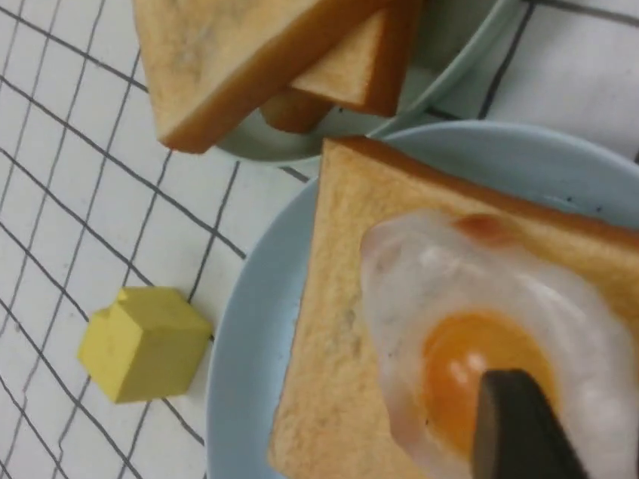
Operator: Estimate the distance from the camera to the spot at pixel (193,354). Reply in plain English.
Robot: The spot at pixel (193,354) sits about 29.1 cm away.
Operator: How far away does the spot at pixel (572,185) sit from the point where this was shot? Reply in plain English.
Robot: Looks like 18.5 cm.
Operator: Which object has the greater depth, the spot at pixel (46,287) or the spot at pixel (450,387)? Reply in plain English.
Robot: The spot at pixel (46,287) is farther.
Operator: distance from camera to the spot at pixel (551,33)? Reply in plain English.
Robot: The camera is 20.0 cm from the spot at pixel (551,33).
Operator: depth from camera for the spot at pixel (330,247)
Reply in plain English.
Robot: About 20.6 cm from the camera.
